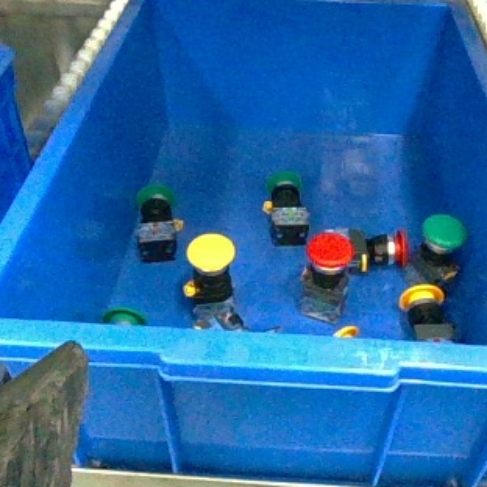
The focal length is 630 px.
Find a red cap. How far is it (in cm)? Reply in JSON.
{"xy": [331, 250], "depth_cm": 52.0}
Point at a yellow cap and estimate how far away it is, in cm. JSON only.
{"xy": [209, 250], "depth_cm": 52.3}
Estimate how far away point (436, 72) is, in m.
0.698
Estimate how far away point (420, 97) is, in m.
0.741
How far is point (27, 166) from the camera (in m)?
0.590
